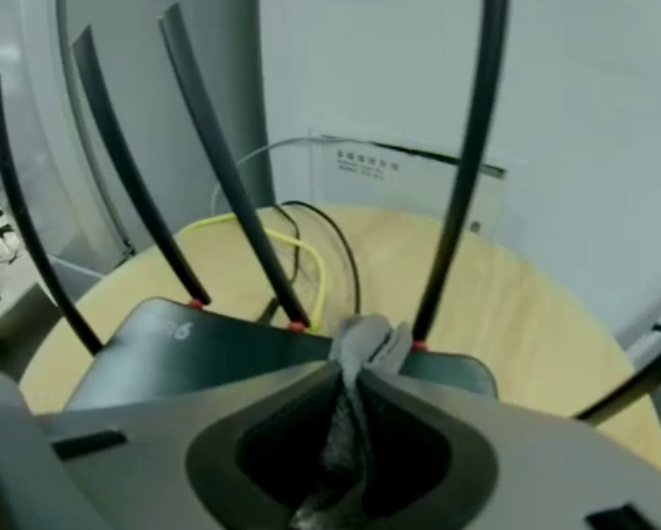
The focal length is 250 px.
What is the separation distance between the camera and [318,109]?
1.147ft

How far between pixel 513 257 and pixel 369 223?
186mm

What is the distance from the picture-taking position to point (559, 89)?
0.191m

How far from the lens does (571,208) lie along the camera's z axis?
0.903 ft

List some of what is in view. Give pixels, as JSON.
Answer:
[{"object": "grey cloth", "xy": [339, 453]}, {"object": "yellow cable", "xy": [323, 280]}]

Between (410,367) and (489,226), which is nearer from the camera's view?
(410,367)

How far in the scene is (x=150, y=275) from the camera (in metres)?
0.244

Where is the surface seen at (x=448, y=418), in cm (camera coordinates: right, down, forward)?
(3.2, 4.4, 6.0)

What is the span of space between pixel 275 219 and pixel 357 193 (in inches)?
6.47

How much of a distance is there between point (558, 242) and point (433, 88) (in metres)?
0.323

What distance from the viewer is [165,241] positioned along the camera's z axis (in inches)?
5.87

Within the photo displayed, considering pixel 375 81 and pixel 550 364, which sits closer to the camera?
pixel 550 364

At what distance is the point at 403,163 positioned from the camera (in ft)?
1.094

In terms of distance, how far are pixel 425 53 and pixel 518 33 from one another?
12.5 cm

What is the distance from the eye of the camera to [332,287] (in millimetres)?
232

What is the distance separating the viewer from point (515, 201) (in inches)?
12.23

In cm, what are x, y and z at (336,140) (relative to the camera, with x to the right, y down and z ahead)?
(0.7, -19.8, 36.6)

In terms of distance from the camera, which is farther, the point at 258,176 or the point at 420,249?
the point at 258,176
